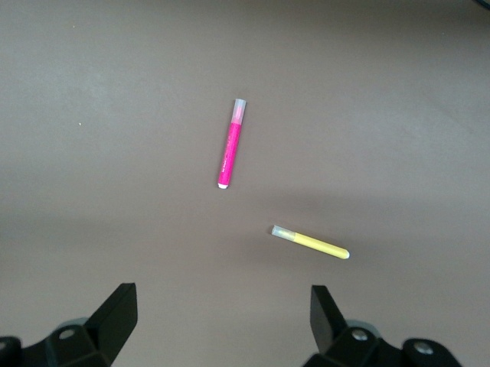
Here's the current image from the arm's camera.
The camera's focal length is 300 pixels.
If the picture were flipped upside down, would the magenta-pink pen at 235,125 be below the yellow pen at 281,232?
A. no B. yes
B.
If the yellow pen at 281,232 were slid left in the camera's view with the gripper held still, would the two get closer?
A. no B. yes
B.
